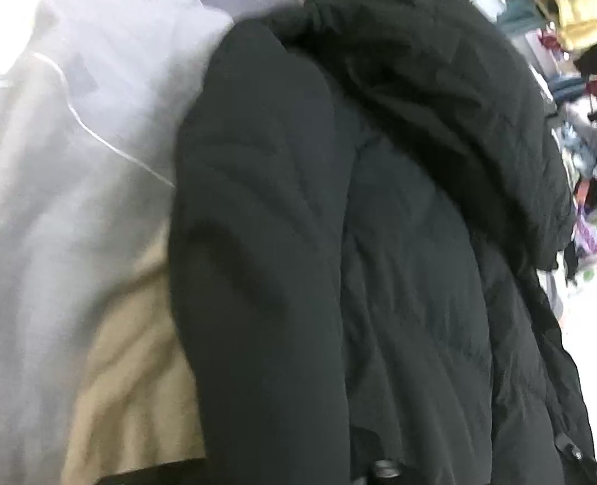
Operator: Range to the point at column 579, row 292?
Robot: Approx. 164 cm
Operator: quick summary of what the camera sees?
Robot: A black puffer jacket fills most of the view, with pale grey and tan fabric on the left and a blurry jumble of colourful items at the top right.
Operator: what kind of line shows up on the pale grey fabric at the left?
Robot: a thin white line
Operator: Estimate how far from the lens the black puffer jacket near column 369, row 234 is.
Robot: Approx. 19 cm
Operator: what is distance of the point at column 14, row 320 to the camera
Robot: Approx. 10 cm
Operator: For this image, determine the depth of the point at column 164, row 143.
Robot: Approx. 18 cm
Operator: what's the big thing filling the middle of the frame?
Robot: a black puffer jacket
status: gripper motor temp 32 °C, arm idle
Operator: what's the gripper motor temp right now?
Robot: 32 °C
